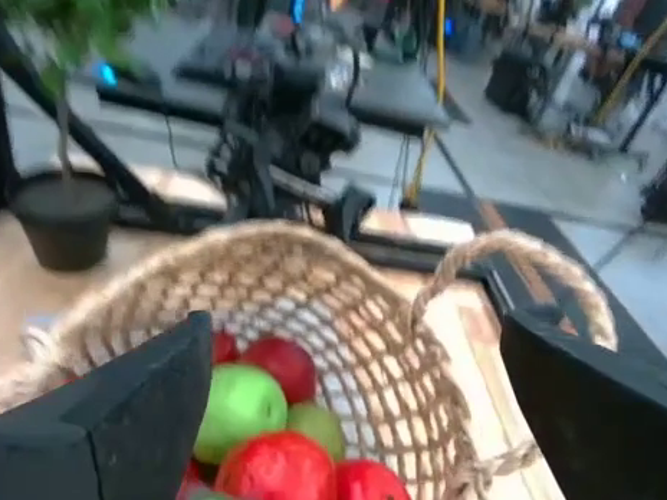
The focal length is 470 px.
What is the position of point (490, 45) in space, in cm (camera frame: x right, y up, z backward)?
(178.6, 232.8, -528.8)

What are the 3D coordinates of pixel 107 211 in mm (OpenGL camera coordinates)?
(-268, 45, -540)

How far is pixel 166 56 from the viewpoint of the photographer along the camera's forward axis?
40.93 inches

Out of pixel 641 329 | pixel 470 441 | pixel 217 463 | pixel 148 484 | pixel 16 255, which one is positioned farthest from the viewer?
pixel 641 329

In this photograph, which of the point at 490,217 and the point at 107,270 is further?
the point at 490,217

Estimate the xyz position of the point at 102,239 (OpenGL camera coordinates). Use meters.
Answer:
(-0.283, 0.013, -0.559)

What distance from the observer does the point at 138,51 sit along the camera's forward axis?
3.400ft

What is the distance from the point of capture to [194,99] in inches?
35.84

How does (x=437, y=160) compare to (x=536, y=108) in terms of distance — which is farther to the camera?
(x=536, y=108)

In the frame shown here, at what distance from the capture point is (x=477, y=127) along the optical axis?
13.552ft

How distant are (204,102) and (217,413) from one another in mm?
730

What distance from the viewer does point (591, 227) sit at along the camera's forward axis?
302.5 cm

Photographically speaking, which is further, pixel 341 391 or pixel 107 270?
pixel 107 270

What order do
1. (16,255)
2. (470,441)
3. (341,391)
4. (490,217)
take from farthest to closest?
(490,217) → (16,255) → (341,391) → (470,441)

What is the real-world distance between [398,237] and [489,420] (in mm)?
342

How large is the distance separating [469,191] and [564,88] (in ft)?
6.406

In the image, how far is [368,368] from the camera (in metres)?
0.436

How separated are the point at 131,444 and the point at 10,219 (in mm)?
686

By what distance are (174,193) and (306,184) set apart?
34.4cm

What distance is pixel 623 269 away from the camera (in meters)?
2.670

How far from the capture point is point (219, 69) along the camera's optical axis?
99.5cm

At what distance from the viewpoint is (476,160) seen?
137.09 inches

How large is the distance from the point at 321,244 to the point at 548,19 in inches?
199.84
